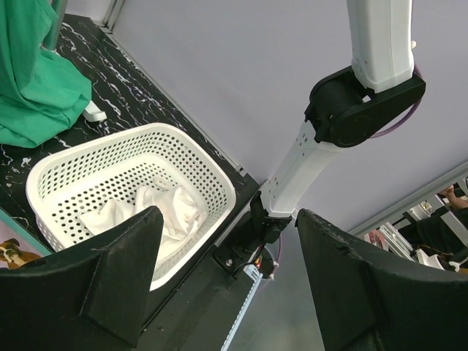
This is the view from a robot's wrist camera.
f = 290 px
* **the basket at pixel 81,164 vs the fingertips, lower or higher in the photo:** higher
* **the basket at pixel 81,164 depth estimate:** 0.460 meters
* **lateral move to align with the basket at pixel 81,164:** left: 0.249 meters
